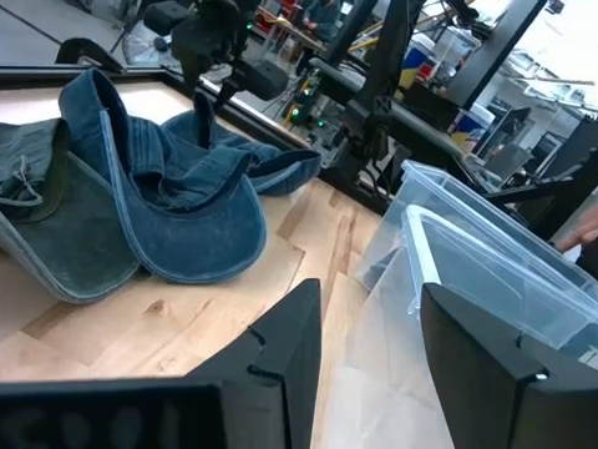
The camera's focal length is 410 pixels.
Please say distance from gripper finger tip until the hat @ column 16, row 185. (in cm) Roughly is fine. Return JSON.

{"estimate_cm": 18}

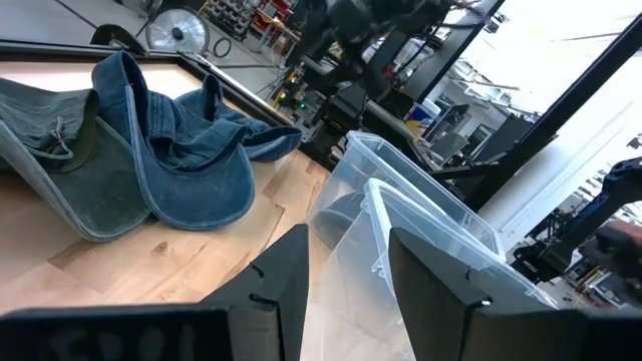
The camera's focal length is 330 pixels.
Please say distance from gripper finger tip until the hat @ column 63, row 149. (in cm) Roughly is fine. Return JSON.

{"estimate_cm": 17}

